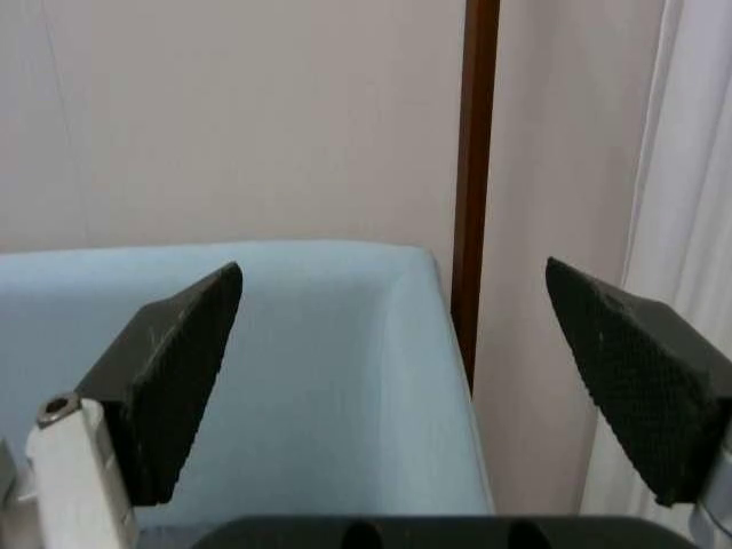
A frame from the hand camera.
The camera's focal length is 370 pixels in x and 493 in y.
(1) Could you estimate how far the spot at (318, 116) is from the camera in inches? A rough figure will do.
Solution: approx. 27 inches
(2) Guess how far the spot at (81, 38) is from the lens. Use inches. A rough figure will do.
Solution: approx. 25 inches
(3) What distance is the spot at (112, 156) from the camera at in inches? A rough figure will do.
Solution: approx. 27 inches
(4) So how far away from us is the spot at (367, 213) in this picture in inches? A rough figure will do.
Solution: approx. 28 inches
(5) Estimate the camera's range to the spot at (277, 196). Use inches. A rough figure will do.
Solution: approx. 28 inches
(6) Please verify whether the lens is less than 55 inches from the spot at (207, 68).
Solution: yep
(7) Distance of the spot at (357, 112) from the lens in inches? A rough figure will do.
Solution: approx. 27 inches
